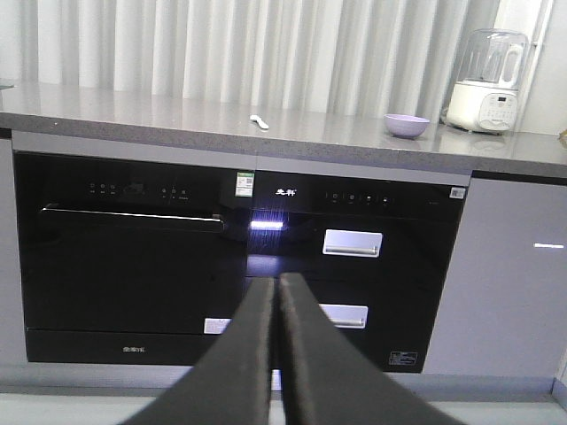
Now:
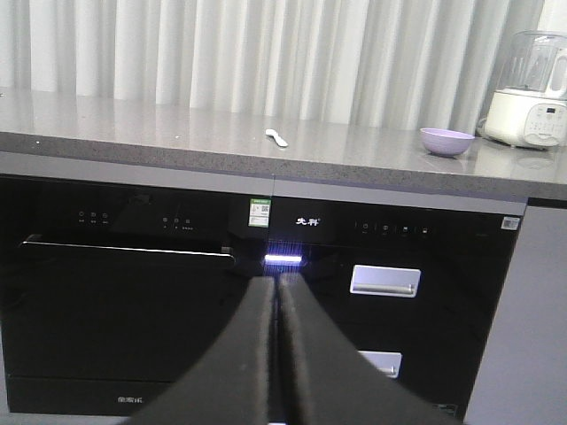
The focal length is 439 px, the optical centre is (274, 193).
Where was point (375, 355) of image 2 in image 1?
[345, 308]
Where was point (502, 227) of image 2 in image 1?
[451, 196]
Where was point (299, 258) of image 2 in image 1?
[280, 224]
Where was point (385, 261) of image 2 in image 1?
[353, 226]
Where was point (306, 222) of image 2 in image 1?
[285, 193]
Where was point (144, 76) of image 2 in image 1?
[141, 69]
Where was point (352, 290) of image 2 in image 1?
[324, 252]
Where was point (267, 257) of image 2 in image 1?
[252, 223]
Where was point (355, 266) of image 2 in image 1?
[327, 231]
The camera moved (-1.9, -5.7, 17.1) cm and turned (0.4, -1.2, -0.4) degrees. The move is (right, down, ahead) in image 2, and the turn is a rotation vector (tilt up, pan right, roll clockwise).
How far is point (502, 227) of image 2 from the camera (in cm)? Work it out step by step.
Match in image 1: (451, 196)
Lens distortion: small
Without the rotation = (451, 196) rotated by (-0.4, 1.2, 0.4) degrees = (462, 200)
Shift in x = 462 - 502 = -40 px
Pixels from centre = 462 - 274 = 188 px
Depth = (focal length * move right - pixels from centre * move ahead) / shift = (439 * (-1.9) - 188 * 17.1) / (-40) = (-834.1 - 3214.8) / (-40) = -4048.9 / (-40) = 101.2 cm
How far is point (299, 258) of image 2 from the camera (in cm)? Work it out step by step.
Match in image 1: (280, 224)
Lens distortion: small
Without the rotation = (280, 224) rotated by (-0.4, 1.2, 0.4) degrees = (289, 227)
Shift in y = 227 - 258 = -31 px
Pixels from centre = 227 - 193 = 34 px
Depth = (focal length * move down - pixels from centre * move ahead) / shift = (439 * (-5.7) - 34 * 17.1) / (-31) = (-2502.3 - 581.4) / (-31) = -3083.7 / (-31) = 99.5 cm
